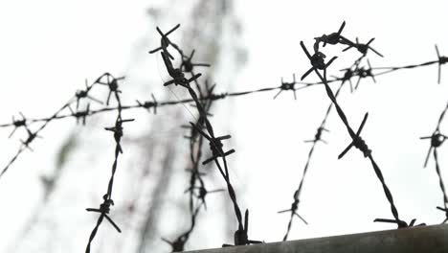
<question>What's the z-distance of the silhouetted barbed wire spike @ (399, 222) from the camera (inches)? Number only.</question>
<answer>19.2</answer>
